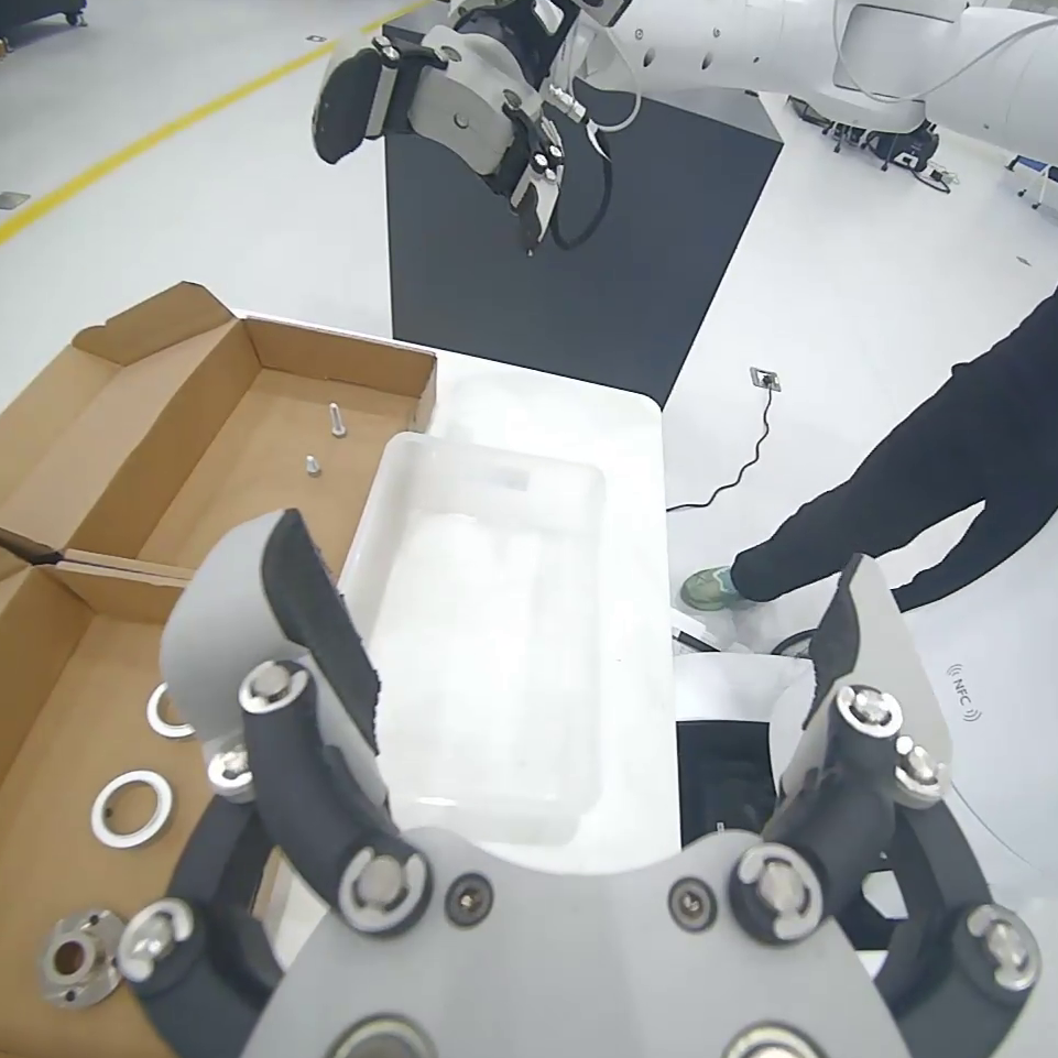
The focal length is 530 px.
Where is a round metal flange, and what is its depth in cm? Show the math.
Position in the image: (76, 969)
Edges: (77, 1008), (83, 911)
Apparent size = sqrt((83 - 77)**2 + (1008 - 911)**2) = 97 px
Real size ~ 5.5 cm
Depth = focal length * real size / apparent size = 530 * 5.5 / 97 = 30.1 cm
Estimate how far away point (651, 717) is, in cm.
46.0
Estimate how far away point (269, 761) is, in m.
0.073
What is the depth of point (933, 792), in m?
0.077
